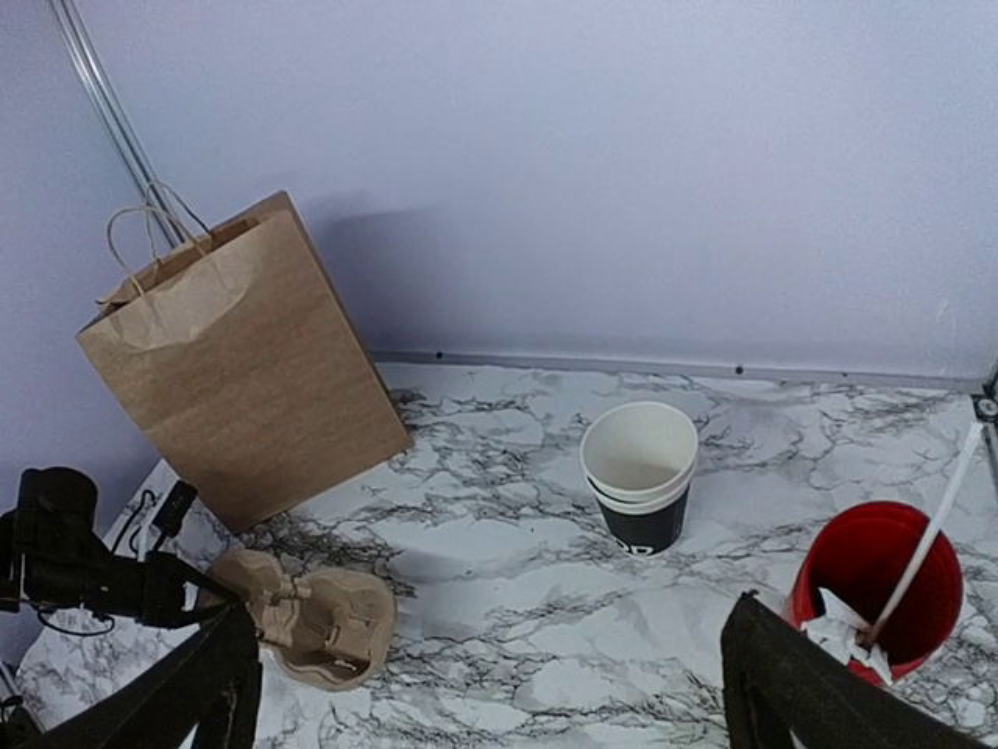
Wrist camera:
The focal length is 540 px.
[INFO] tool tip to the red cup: 321mm
